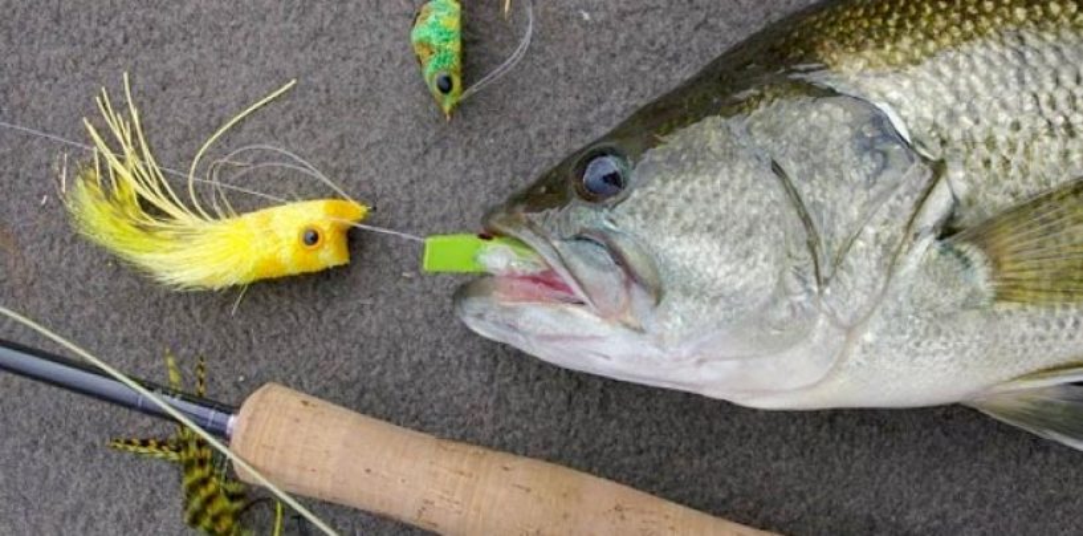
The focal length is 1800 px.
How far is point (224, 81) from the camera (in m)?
0.513
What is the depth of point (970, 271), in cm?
40.6
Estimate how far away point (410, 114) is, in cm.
50.5
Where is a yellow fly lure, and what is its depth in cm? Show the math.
Location: (191, 227)
Edges: (66, 185), (347, 262)
Size in pixels = √((347 - 66)² + (262 - 185)²) = 291 px
Actual size ≈ 8.0 cm
Distance from the camera = focal length × actual size / size in pixels = 1800 × 8.0 / 291 = 49.5 cm
